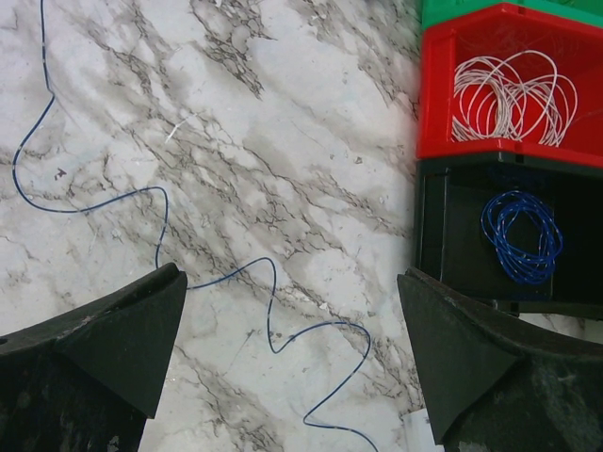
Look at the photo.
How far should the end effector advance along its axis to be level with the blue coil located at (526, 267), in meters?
0.114 m
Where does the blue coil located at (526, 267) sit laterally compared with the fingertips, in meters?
0.217 m to the right
